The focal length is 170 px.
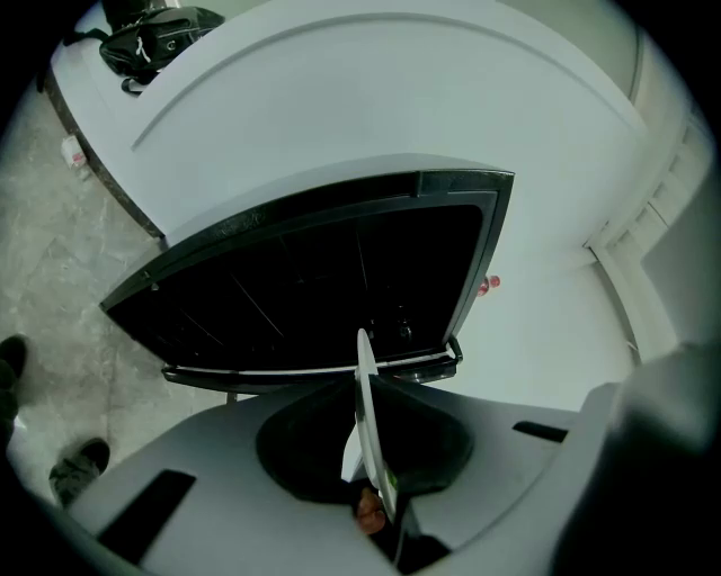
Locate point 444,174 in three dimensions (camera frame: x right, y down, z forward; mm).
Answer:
(71, -97, 119)

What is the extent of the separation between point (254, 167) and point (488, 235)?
516 mm

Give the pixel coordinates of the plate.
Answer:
[368, 422]

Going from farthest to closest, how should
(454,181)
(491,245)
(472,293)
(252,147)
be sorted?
(252,147) → (472,293) → (491,245) → (454,181)

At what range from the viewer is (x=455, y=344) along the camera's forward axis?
0.336m

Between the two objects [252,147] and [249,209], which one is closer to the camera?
[249,209]

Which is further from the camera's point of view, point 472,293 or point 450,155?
point 450,155

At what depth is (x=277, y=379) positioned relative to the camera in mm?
365

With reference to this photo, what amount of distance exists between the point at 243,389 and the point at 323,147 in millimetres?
642

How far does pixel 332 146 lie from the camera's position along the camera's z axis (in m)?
0.328

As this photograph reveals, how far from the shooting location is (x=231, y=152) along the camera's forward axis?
292 millimetres

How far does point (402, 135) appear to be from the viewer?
311mm

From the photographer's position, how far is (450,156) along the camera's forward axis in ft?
1.124

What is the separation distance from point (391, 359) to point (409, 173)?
1.132ft

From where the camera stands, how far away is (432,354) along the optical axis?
1.149ft

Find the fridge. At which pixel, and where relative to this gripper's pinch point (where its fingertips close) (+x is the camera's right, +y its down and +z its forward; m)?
(328,282), offset (-0.112, -0.073, 0.440)

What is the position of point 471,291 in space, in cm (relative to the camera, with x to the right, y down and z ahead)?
(16.4, 0.4, 22.4)

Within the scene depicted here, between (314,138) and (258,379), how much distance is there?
0.602m

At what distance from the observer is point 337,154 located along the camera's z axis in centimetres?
34.4
